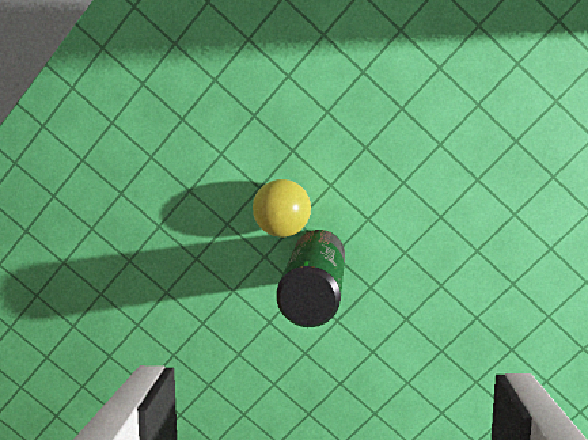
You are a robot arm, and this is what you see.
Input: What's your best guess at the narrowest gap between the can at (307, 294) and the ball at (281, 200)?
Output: Roughly 1 cm.
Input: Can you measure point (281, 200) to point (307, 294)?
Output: Roughly 11 cm.
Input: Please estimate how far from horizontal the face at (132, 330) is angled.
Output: Roughly 0 degrees.
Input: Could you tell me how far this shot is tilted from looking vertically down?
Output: Roughly 14 degrees.
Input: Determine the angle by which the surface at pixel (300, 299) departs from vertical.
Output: Roughly 90 degrees.
